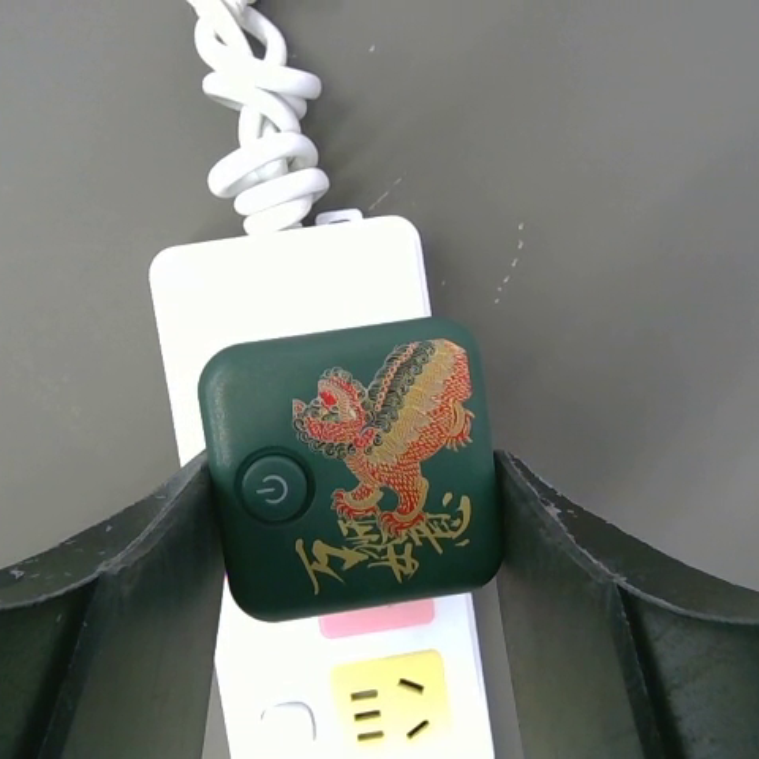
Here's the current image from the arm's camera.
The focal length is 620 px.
<question>When the round power button at (274, 481) is pulled away from the plug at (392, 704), which side of the round power button at (274, 481) goes last, right or left? Return JSON.</question>
<answer>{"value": "right"}</answer>
<question>Moving straight from the camera at a steady speed, which of the plug or the round power button at (274, 481) would be reached sooner? Return JSON.</question>
<answer>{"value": "the round power button"}</answer>
<question>If x-coordinates increased from the right edge toward the left edge, would the plug have a higher x-coordinate than the round power button at (274, 481)? Return JSON.</question>
<answer>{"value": "no"}</answer>
<question>Adding atmospheric haze in post, where far objects fade toward gray, which of the plug or the round power button at (274, 481) would fade more toward gray? Return JSON.</question>
<answer>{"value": "the plug"}</answer>
